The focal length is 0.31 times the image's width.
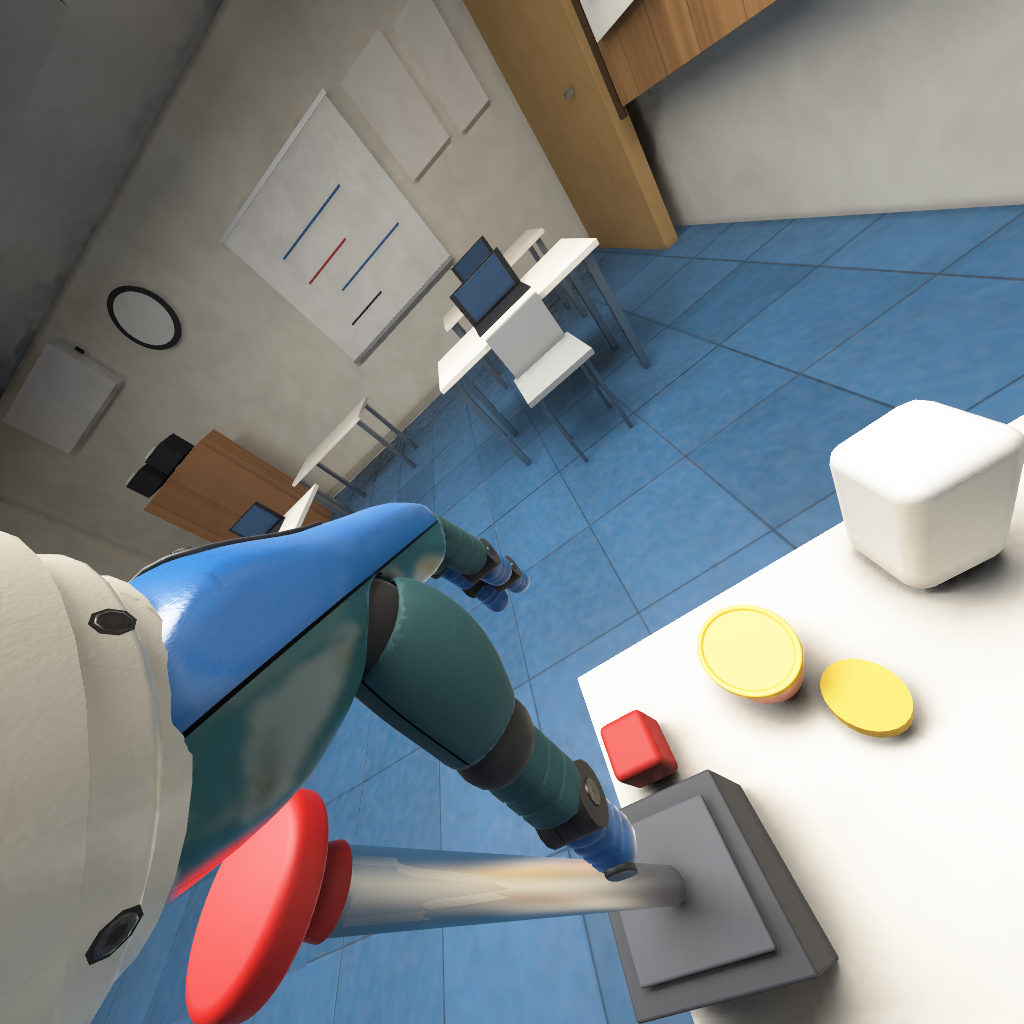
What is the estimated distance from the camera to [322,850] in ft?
0.375

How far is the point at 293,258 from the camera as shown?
3.735 m

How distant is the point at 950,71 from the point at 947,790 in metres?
2.117

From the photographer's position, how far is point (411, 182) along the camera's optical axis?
11.875 feet

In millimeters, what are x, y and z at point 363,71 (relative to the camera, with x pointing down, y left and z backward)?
(-3730, 1257, -3113)

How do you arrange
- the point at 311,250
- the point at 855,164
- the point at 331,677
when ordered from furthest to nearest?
the point at 311,250, the point at 855,164, the point at 331,677

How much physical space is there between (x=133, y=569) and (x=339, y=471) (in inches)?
129.39

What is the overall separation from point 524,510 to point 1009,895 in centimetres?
186.8

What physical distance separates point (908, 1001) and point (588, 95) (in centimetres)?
370.2

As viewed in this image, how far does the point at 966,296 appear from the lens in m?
1.180

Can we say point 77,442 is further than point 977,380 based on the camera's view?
Yes

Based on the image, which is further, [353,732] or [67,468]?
[67,468]

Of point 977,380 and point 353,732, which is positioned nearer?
point 977,380

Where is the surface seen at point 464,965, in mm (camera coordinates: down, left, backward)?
(1274, 133, -1033)

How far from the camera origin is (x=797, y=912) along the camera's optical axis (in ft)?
0.929

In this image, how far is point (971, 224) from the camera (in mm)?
1310

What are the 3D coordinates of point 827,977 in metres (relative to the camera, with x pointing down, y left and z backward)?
(0.371, -0.252, -0.293)

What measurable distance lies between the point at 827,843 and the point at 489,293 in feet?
7.749

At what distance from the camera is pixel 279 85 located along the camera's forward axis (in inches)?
122.86

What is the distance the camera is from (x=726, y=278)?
2.095 metres

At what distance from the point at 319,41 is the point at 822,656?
16.986 ft

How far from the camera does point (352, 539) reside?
0.086 meters

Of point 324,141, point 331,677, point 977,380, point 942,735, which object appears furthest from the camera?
point 324,141
